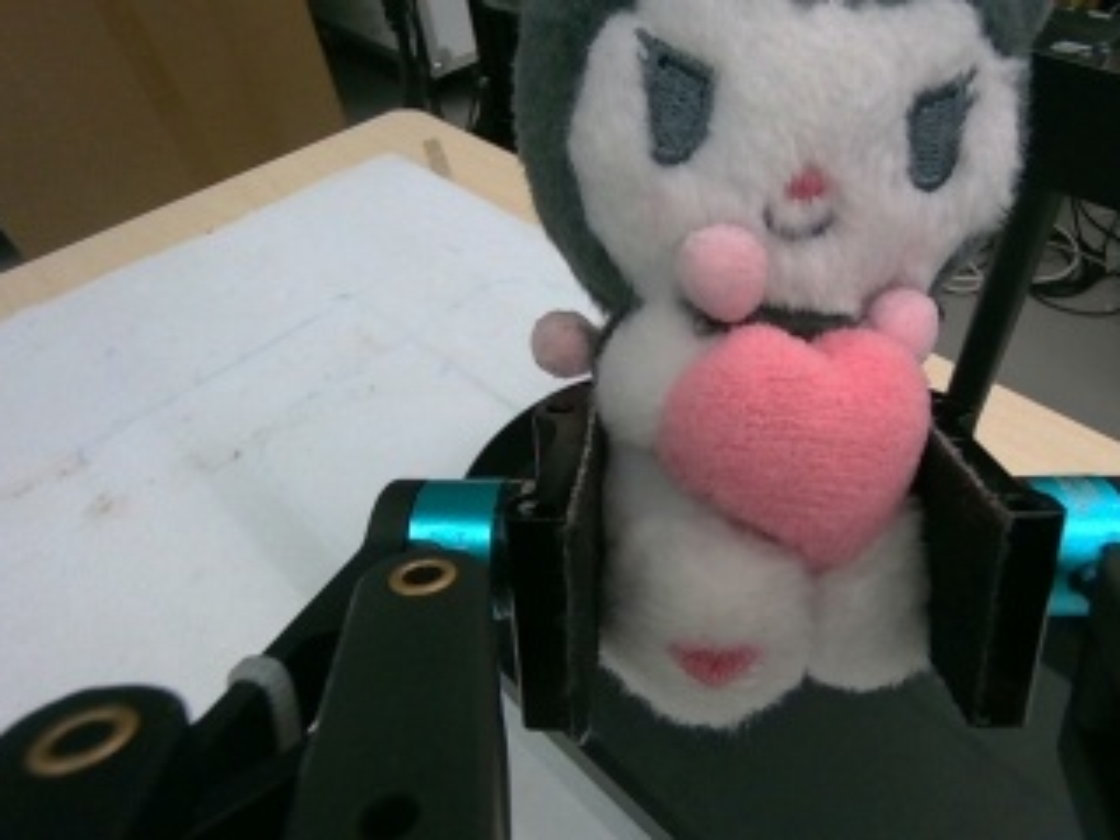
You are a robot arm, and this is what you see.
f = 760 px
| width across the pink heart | 2.7 cm |
